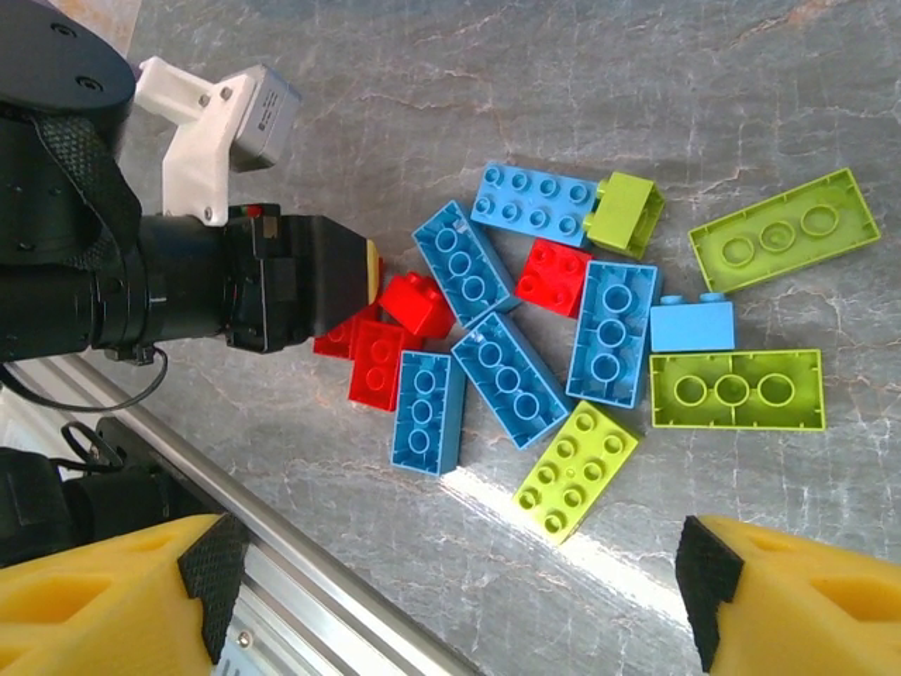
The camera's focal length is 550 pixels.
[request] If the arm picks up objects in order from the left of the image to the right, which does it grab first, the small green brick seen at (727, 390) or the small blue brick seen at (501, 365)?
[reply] the small blue brick
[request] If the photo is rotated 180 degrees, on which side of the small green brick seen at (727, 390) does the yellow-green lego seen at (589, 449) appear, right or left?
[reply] right
